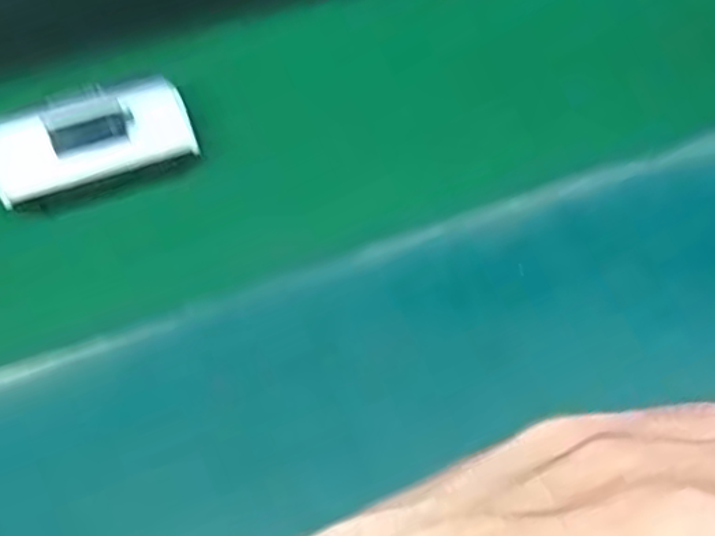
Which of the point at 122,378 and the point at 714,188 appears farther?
the point at 714,188

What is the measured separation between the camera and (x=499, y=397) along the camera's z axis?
13.00 inches

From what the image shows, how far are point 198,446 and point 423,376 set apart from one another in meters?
0.082

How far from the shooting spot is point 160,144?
348 mm

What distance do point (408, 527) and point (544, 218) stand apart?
175 millimetres

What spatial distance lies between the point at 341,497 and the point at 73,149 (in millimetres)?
161

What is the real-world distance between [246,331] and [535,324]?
0.340 ft

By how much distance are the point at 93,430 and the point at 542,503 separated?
0.164m

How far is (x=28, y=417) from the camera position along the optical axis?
11.67 inches

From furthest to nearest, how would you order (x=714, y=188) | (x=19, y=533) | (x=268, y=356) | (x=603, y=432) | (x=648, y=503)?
(x=714, y=188) > (x=268, y=356) > (x=19, y=533) > (x=603, y=432) > (x=648, y=503)

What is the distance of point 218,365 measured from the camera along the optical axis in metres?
0.316

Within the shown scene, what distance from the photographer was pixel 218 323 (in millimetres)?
320

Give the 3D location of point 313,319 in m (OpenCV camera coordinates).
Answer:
(-0.016, 0.018, 0.327)

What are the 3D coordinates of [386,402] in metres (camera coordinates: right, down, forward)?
(0.010, 0.048, 0.327)

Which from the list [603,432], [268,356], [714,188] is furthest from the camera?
[714,188]

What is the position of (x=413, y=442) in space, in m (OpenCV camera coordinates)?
(0.020, 0.061, 0.325)

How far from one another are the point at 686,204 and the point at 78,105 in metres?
0.232

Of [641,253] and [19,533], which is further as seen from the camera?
[641,253]

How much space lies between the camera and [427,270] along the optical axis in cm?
33.6

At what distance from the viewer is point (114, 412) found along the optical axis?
0.303 metres

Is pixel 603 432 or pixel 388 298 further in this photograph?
pixel 388 298

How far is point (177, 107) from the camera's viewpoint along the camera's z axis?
34.6 centimetres

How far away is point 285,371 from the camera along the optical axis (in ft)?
1.056
